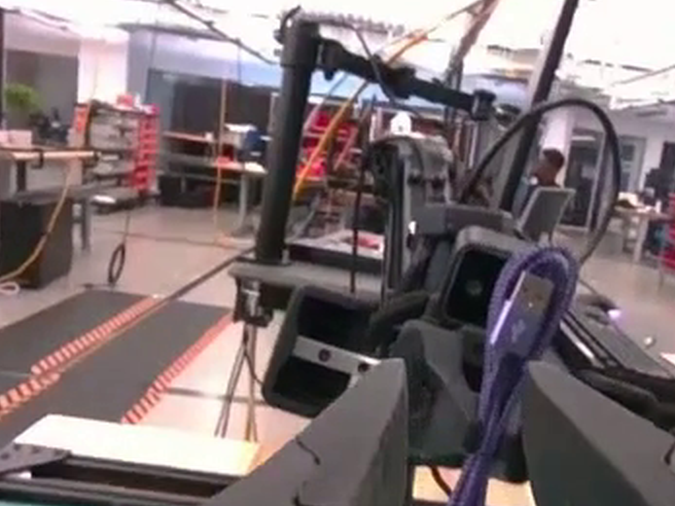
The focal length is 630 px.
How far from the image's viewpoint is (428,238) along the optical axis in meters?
0.386

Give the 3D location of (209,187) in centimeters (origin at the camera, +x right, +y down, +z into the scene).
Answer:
(-111.1, -57.0, 574.8)

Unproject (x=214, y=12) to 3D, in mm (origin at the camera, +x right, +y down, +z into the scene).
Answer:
(-942, -1882, 5139)

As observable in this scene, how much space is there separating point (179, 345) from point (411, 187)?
115.13 inches

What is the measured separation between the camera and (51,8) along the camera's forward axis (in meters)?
5.154

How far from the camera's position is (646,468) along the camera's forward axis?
6.3 centimetres

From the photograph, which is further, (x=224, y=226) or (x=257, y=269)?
(x=224, y=226)

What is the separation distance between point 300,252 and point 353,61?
1.092ft

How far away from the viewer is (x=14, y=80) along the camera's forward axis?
507.3cm

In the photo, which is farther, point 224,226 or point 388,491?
point 224,226

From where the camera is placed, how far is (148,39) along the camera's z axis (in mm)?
5402

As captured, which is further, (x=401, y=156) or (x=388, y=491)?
(x=401, y=156)

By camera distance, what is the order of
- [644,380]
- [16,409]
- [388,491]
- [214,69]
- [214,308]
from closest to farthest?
1. [388,491]
2. [644,380]
3. [16,409]
4. [214,308]
5. [214,69]

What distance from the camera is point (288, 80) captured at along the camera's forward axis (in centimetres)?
102.9

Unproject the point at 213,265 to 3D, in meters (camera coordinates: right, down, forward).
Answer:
(-0.925, 0.100, 4.911)

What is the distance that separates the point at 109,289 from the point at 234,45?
7.798ft

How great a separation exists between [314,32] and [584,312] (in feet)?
2.350

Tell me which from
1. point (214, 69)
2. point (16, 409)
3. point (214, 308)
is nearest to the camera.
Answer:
point (16, 409)

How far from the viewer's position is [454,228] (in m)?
0.378

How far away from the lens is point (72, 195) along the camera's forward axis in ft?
13.984

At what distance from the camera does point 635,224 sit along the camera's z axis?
504.2cm

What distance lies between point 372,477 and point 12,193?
4426 mm

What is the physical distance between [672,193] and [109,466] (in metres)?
5.008
